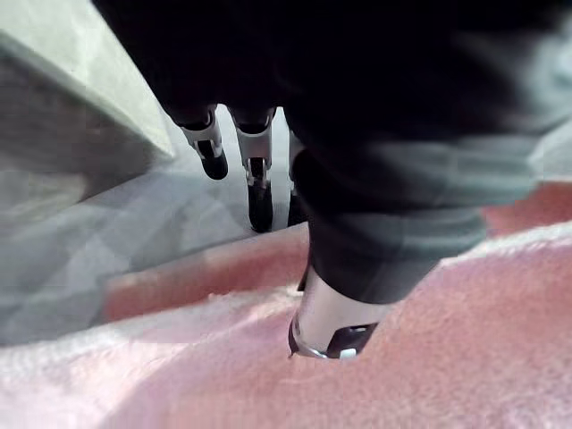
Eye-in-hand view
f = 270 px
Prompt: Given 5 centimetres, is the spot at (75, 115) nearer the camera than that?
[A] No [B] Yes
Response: A

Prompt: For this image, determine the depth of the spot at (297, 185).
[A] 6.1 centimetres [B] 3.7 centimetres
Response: A

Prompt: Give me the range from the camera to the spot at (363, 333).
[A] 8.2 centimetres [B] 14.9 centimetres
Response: A

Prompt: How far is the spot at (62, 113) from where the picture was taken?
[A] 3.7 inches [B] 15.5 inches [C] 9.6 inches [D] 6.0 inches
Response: A

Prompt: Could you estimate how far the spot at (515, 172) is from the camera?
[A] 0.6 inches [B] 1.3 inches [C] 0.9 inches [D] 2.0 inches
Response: D

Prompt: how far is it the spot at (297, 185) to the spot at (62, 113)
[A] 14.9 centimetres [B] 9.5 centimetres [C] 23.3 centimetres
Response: B

